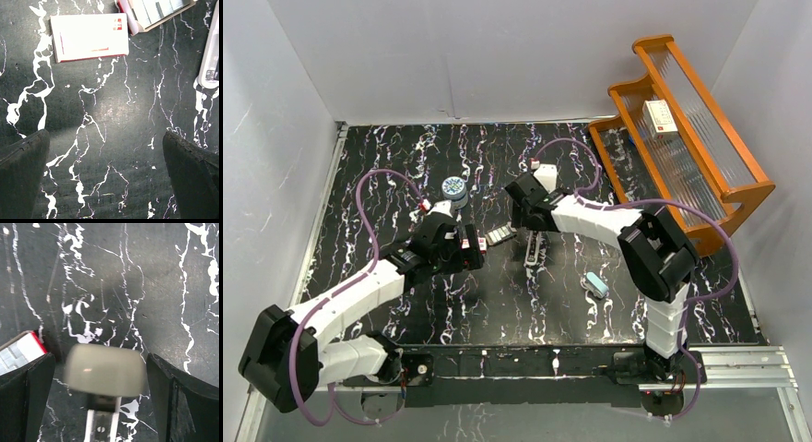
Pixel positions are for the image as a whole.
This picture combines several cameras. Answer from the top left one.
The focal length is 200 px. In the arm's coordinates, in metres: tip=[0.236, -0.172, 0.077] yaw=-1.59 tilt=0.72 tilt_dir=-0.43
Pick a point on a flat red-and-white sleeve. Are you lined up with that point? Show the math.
Flat red-and-white sleeve: at (90, 37)
Spot straight below the gripper: (85, 115)
Gap right in the picture ≈ 0.001 m
Gap up in the picture ≈ 0.075 m
Picture right, in the arm's axes = (cos(yaw), sin(yaw)) = (cos(-1.59), sin(-1.59)) = (-0.019, -1.000)
Picture up, in the arm's axes = (-sin(yaw), cos(yaw)) = (1.000, -0.019)
Move = gap right × picture right + gap up × picture up = 0.001 × (-0.019, -1.000) + 0.075 × (1.000, -0.019) = (0.075, -0.002) m
Target = tip + move = (0.236, -0.172) + (0.075, -0.002) = (0.311, -0.174) m
Distance to move = √(0.075² + (-0.002)²) = 0.075 m
Lined up (within 0.02 m)? 0.075 ≥ 0.02, so no
